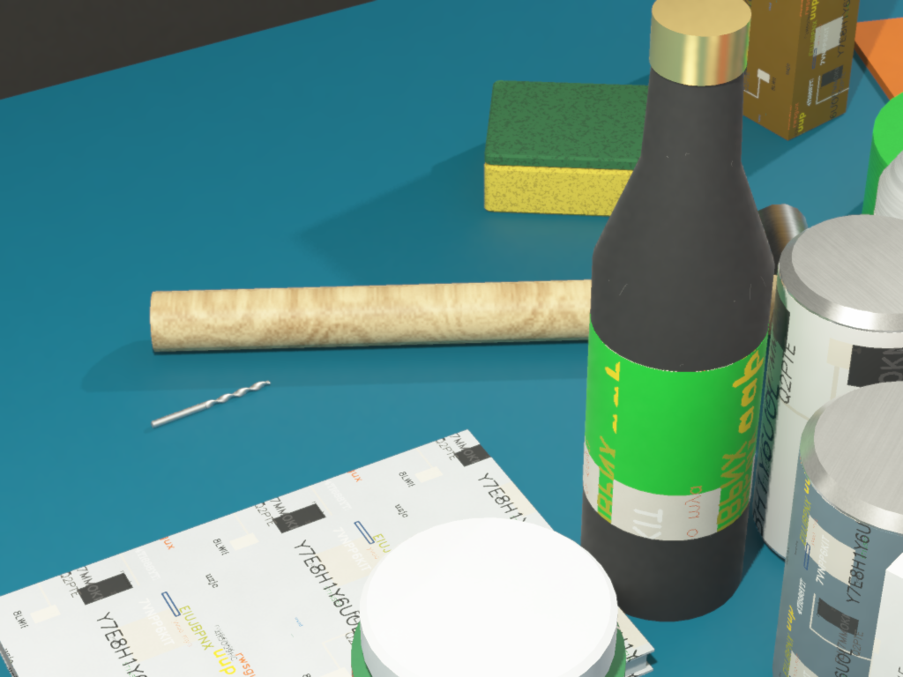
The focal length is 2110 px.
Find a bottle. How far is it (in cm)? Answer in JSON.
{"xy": [679, 332], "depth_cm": 67.8}
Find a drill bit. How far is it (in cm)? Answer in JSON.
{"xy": [205, 405], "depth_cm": 85.3}
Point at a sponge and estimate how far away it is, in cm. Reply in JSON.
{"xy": [562, 146], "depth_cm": 94.8}
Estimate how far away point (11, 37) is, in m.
1.12
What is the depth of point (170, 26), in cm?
116.9
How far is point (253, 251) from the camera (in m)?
0.94
